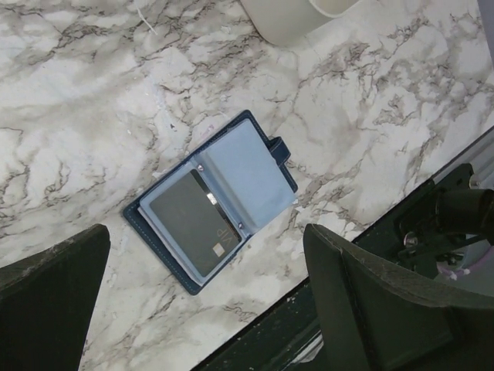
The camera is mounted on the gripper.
Would a straight-line move of 20 cm from the gripper's fingertips be enough to reach the black VIP credit card?
yes
Toward the black VIP credit card near (190, 212), how far does the wallet near (212, 201) need to go in each camera direction: left/right, up/down, forward/back? I need it in centimetres.
left: 1.9 cm / down: 1.0 cm / back: 1.1 cm
